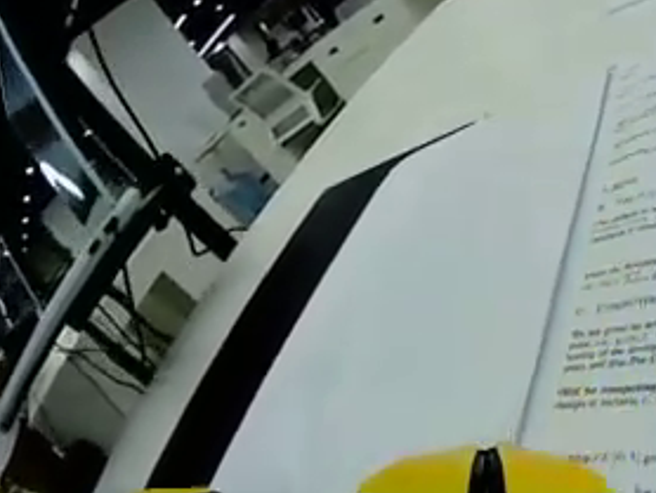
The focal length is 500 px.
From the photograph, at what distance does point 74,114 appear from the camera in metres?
0.435

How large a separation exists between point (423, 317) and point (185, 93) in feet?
15.952

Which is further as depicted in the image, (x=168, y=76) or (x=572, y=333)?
(x=168, y=76)

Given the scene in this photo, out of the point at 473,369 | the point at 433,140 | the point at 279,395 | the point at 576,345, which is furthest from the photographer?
the point at 433,140

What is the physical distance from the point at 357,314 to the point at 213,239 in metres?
0.442

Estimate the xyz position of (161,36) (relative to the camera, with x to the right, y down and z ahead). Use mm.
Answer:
(-1812, -2047, 4583)

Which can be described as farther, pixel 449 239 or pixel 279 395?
pixel 279 395

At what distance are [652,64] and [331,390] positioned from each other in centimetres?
21.6

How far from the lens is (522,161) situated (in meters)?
0.222

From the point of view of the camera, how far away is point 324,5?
172.07 inches

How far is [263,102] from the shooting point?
10.822 ft

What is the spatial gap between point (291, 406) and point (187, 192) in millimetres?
437

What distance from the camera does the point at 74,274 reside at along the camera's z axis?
41.7cm

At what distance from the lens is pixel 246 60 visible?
18.001 feet

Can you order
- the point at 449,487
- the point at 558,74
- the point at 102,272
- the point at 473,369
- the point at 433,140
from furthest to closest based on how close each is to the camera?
the point at 102,272, the point at 433,140, the point at 558,74, the point at 473,369, the point at 449,487

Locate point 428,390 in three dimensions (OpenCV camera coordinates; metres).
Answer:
(0.033, 0.050, 0.164)

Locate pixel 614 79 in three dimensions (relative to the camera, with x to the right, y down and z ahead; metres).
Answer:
(0.139, -0.086, 0.210)

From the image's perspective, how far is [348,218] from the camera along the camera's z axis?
0.365 m

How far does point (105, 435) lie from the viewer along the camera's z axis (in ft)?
5.009

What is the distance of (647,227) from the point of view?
0.432 ft

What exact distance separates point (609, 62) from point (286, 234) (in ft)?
1.019

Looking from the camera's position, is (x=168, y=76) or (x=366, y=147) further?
(x=168, y=76)

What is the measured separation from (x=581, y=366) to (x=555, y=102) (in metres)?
0.174
